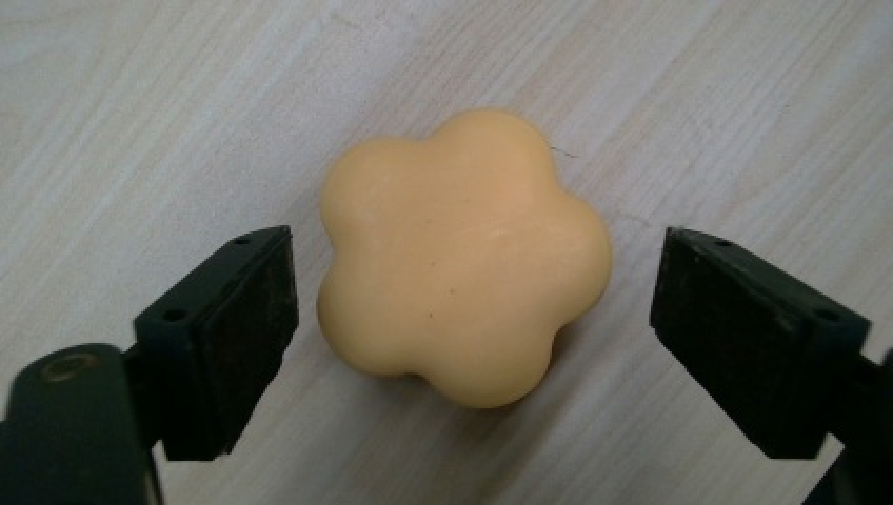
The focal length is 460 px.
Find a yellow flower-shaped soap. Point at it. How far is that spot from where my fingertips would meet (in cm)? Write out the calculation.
Where the fingertips would meet: at (487, 260), depth: about 11.2 cm
Yellow flower-shaped soap: at (470, 268), depth: about 9.1 cm
Forward = object depth - fingertip depth = 9.1 - 11.2 = -2.1 cm
Right of the fingertips: about -0.5 cm
Down from the fingertips: about 0.1 cm
Total distance = sqrt(forward^2 + right^2 + down^2) = sqrt((-2.1)^2 + (-0.5)^2 + 0.1^2) = 2.2 cm
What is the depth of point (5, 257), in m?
0.120
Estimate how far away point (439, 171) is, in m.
0.093
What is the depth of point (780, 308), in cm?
6.9
